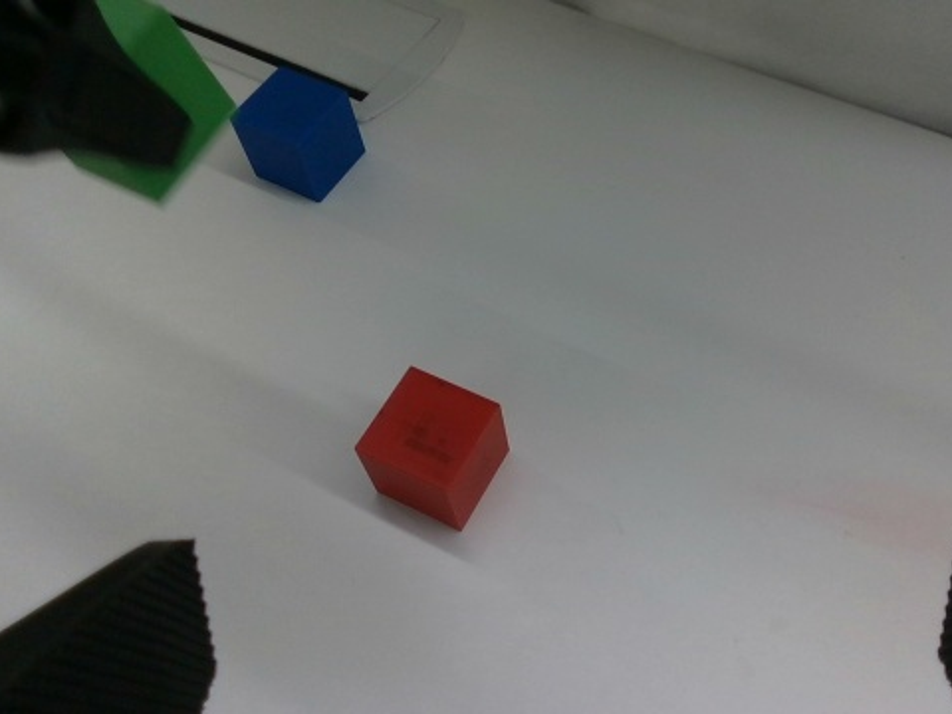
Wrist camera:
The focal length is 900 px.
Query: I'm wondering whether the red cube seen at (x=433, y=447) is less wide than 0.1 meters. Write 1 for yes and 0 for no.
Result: 1
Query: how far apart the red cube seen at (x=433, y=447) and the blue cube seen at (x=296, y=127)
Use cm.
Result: About 22.4 centimeters, straight-line.
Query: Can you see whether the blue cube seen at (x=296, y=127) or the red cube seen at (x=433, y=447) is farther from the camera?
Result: It's the blue cube.
